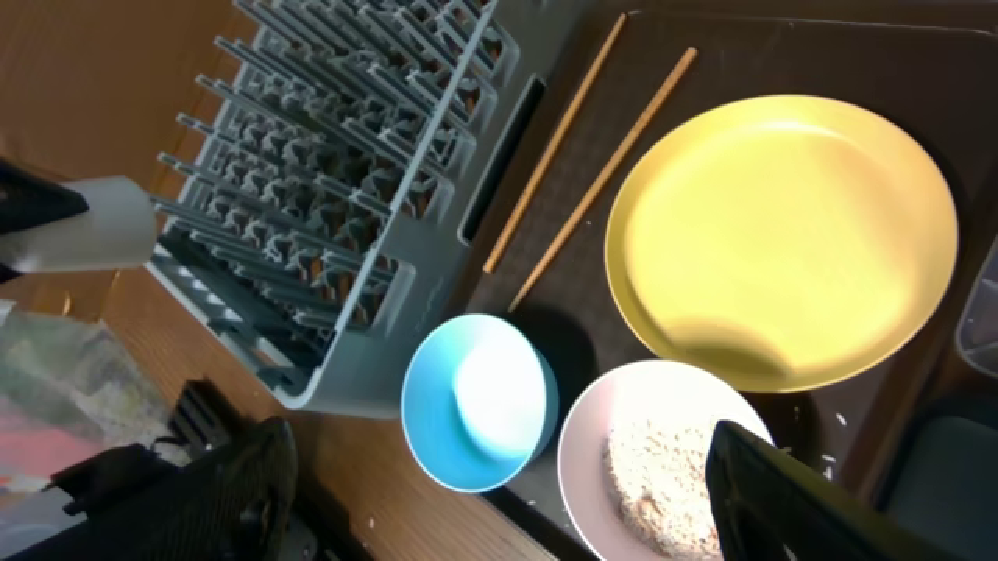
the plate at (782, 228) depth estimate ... 31.4 cm.
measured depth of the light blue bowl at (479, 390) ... 39.7 cm.
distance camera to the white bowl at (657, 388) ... 29.8 cm.
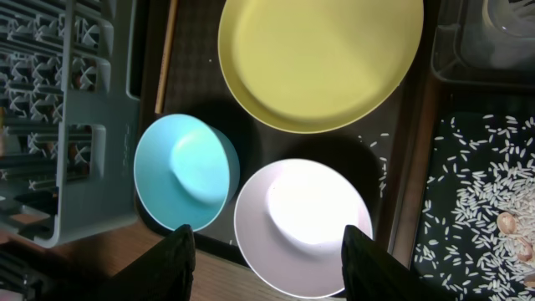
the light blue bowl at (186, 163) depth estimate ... 32.4 cm.
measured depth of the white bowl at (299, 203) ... 27.1 cm.
